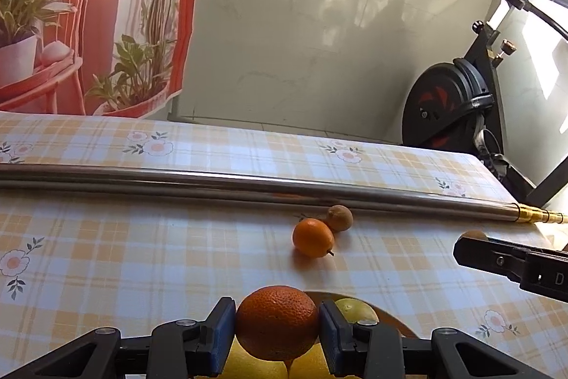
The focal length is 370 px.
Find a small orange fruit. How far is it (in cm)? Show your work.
Position in the image: (312, 236)
Endpoints: (296, 225), (330, 250)
Size in pixels = sqrt((330 - 296)^2 + (250 - 225)^2) = 42 px
Real size ≈ 3.9 cm
Distance from the camera = focal length * real size / size in pixels = 370 * 3.9 / 42 = 34.4 cm
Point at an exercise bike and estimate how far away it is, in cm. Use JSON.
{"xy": [453, 102], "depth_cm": 116.5}
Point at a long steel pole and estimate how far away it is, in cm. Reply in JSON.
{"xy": [177, 184], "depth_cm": 35.7}
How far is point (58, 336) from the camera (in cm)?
23.0
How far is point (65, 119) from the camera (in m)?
0.449
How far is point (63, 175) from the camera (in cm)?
32.6
